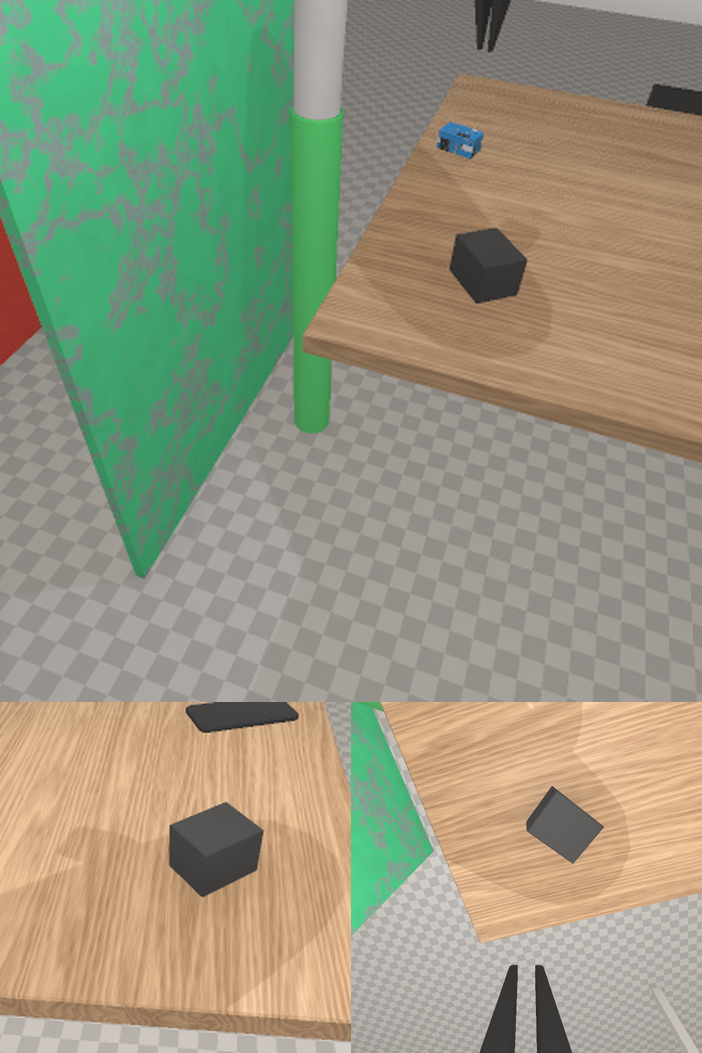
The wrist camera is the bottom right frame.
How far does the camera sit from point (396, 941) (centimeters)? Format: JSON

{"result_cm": 137.8}

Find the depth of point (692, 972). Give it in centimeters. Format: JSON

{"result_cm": 150.7}

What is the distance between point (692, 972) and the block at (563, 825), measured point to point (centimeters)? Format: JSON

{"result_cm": 163.6}

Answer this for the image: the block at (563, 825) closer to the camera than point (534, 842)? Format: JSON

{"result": true}

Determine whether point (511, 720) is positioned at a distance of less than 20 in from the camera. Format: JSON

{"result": true}

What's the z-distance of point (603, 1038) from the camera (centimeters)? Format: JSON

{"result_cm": 172.9}

